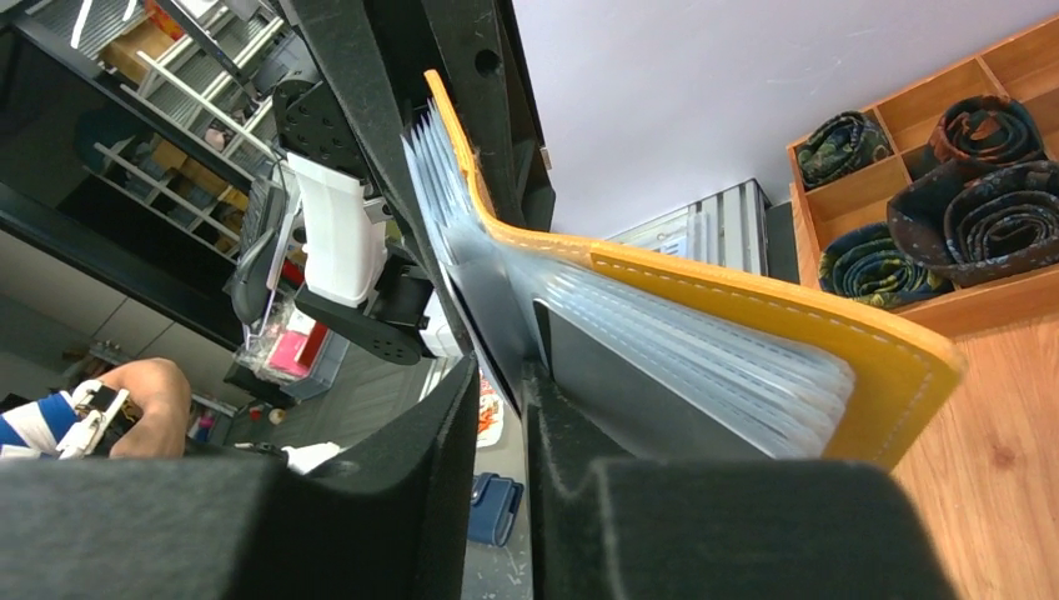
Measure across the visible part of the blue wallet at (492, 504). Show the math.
True size ≈ 7.4 cm
Endpoints: (482, 542), (500, 477)
Apparent size = √((500 − 482)² + (542 − 477)²) = 67 px
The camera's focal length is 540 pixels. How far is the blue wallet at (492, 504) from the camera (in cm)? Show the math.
Distance from the camera = focal length × true size ÷ apparent size = 540 × 7.4 ÷ 67 = 59.6 cm
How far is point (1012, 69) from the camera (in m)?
0.491
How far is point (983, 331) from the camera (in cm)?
40.6
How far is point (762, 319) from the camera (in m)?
0.089
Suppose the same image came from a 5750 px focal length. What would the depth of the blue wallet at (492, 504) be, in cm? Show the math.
Distance from the camera = focal length × true size ÷ apparent size = 5750 × 7.4 ÷ 67 = 635.1 cm
